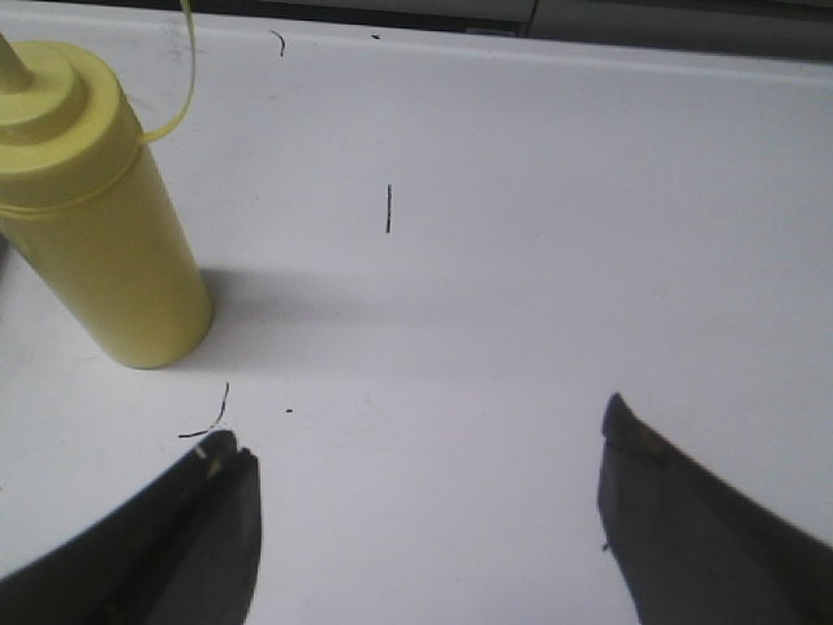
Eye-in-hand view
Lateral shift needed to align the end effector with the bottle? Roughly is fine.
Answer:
0.12 metres to the left
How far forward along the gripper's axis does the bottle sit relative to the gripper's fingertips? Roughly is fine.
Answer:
0.12 metres
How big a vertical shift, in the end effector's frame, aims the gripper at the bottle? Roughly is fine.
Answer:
0.02 metres up
